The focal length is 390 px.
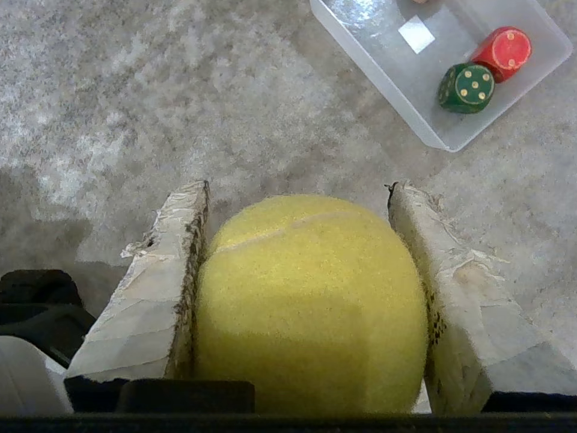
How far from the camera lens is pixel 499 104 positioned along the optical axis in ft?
1.568

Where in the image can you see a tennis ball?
(311, 300)

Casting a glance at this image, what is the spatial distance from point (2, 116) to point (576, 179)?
795mm

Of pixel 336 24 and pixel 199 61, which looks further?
pixel 199 61

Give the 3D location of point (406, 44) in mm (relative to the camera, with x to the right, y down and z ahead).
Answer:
(154, -226, 514)

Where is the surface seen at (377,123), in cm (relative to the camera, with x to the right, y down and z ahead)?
(11.7, -12.5, 52.6)

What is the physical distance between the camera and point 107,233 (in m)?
0.538

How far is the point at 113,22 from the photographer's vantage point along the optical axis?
1.670 ft

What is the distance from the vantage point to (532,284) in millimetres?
550

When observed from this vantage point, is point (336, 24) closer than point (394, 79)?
Yes

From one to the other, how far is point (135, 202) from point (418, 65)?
426 mm

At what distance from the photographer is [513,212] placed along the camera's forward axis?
53.9 centimetres

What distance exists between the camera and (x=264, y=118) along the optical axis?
52.4cm

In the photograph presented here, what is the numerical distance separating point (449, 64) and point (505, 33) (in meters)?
0.070

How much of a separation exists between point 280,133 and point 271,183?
69 millimetres

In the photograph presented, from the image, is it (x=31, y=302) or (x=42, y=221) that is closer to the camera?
(x=31, y=302)

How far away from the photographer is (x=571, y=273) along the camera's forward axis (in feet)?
1.801

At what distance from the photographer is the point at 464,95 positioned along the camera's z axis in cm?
47.2
